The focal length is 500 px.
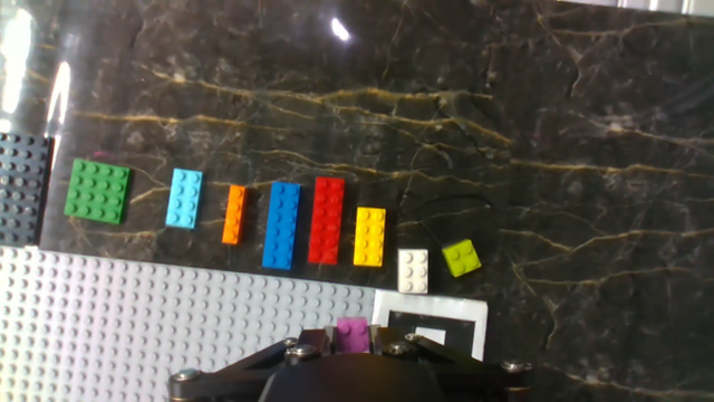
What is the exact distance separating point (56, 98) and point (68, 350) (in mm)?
144

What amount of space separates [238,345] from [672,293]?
25.5cm

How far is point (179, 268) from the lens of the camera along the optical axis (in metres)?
0.291

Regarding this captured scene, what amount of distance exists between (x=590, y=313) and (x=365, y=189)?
150 millimetres

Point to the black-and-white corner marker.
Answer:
[430, 325]

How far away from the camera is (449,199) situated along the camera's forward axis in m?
0.296

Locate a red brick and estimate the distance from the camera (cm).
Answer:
[327,219], 28.6 cm

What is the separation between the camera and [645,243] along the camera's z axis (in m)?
0.298

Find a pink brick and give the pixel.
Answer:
(356,331)

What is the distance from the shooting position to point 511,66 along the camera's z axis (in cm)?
29.9

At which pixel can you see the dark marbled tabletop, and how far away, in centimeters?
(580,201), 29.7 centimeters

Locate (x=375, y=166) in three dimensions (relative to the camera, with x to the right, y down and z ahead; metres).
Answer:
(0.009, -0.017, 0.296)

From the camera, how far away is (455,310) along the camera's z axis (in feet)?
0.954

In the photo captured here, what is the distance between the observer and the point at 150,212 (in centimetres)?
29.3

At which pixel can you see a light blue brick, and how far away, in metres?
(185, 200), 0.290 metres

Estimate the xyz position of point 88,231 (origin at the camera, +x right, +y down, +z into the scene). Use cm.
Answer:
(-15.7, 2.0, 29.2)

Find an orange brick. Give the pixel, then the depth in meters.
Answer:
(233, 214), 0.284 meters

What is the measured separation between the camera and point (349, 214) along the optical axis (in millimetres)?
295

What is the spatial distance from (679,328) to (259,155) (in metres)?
0.267

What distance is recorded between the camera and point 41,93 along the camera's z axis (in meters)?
0.294
